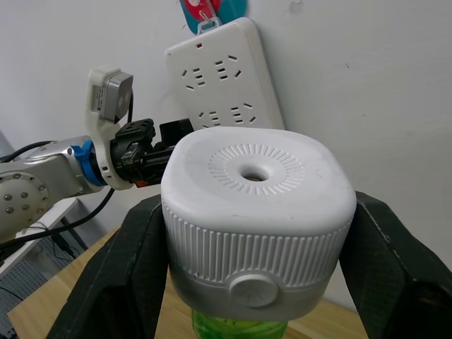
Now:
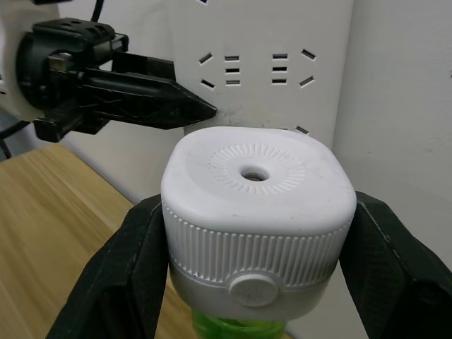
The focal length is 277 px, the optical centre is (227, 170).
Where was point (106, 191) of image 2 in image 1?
hidden
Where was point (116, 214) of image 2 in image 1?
hidden
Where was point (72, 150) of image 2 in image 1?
hidden
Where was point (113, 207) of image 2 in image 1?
hidden
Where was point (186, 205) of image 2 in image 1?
moved
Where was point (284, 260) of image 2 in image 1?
on the gripper
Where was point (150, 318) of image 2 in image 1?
on the gripper
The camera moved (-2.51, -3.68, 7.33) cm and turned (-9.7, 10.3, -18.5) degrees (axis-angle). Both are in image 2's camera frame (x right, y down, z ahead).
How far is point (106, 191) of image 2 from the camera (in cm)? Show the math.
In image 1: hidden, so can't triangulate
Estimated depth: about 46.5 cm
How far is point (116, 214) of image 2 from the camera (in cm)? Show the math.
In image 1: hidden, so can't triangulate
Estimated depth: about 42.6 cm
